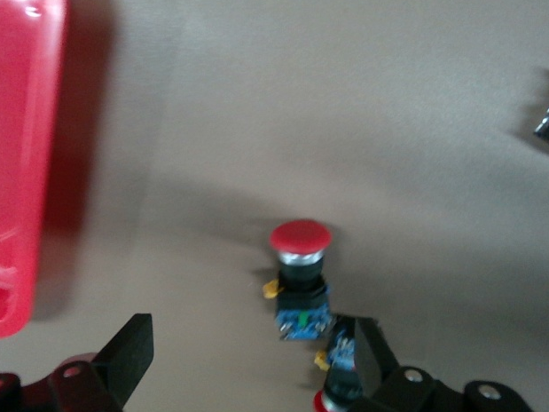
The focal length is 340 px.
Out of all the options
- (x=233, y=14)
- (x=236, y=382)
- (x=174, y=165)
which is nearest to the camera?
(x=233, y=14)

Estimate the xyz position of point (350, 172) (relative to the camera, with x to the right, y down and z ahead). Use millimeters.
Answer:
(49, -21, 222)

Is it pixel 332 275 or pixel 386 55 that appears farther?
pixel 332 275

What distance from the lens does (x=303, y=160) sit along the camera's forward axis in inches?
8.72

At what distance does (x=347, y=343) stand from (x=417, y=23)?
20.4 centimetres

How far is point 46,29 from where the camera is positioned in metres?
0.176

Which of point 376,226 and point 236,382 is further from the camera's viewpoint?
point 236,382

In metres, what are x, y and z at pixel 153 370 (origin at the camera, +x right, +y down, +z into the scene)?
(-0.101, 0.138, 0.285)

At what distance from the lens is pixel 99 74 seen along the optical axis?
211 mm

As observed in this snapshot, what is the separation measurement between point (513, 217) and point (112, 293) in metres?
0.291

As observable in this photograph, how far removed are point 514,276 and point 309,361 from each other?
16.3 centimetres

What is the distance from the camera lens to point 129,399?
297 millimetres

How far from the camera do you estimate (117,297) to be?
263 mm

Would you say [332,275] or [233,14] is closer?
[233,14]

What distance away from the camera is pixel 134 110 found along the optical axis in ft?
0.712

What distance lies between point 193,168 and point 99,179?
0.217 ft

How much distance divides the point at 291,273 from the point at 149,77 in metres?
0.150

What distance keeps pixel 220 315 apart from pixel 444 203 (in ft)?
0.591

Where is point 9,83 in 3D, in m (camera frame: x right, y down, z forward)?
(-0.166, -0.077, 0.215)

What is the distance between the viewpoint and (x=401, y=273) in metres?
0.243

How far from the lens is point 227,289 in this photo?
0.841 ft

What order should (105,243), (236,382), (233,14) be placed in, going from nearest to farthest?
1. (233,14)
2. (105,243)
3. (236,382)

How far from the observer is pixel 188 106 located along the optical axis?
215 millimetres
